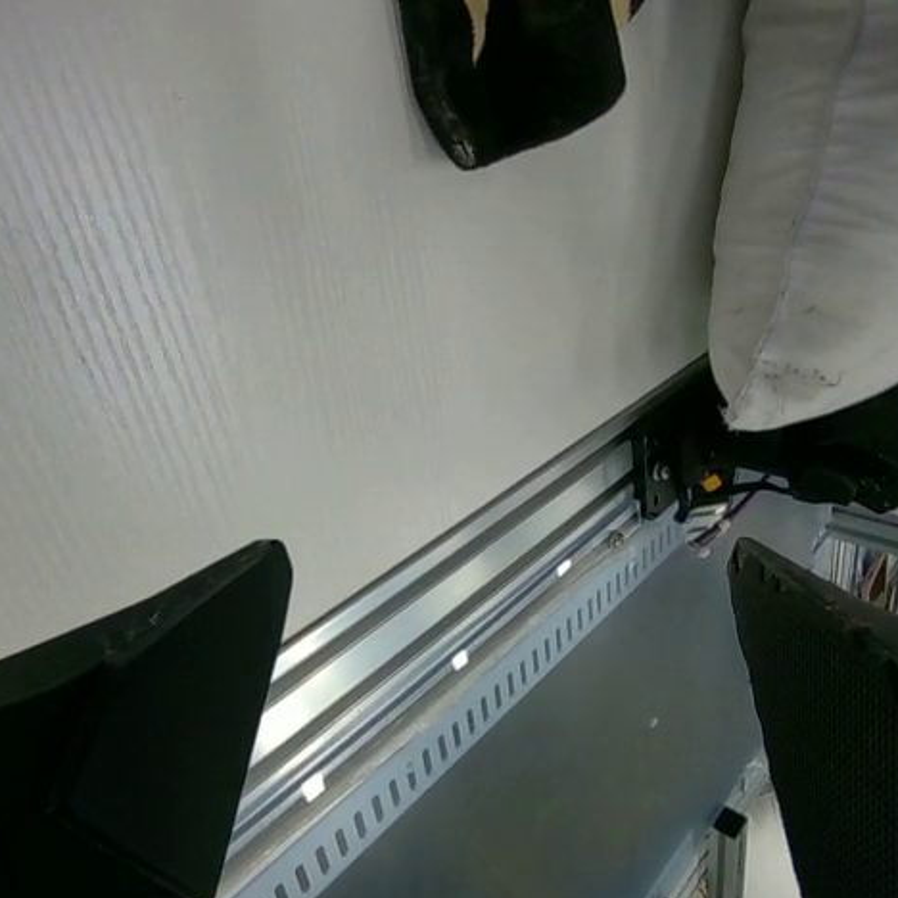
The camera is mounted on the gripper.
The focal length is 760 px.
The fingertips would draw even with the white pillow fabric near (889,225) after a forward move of 24.1 centimeters.
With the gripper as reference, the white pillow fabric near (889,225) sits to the right.
